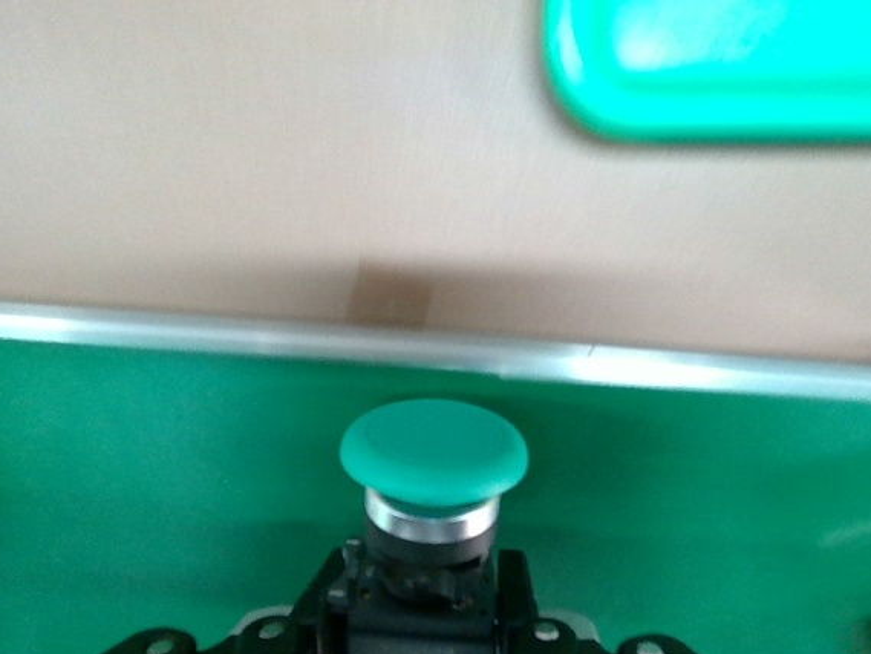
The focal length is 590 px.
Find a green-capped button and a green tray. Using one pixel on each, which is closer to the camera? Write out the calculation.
Green-capped button: pixel (432, 452), depth ≈ 12.3 cm
Green tray: pixel (746, 509), depth ≈ 17.4 cm
Depths: 12.3 < 17.4
Closer: green-capped button
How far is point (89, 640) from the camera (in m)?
0.19
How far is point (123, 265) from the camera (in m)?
0.22
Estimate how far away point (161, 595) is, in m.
0.18
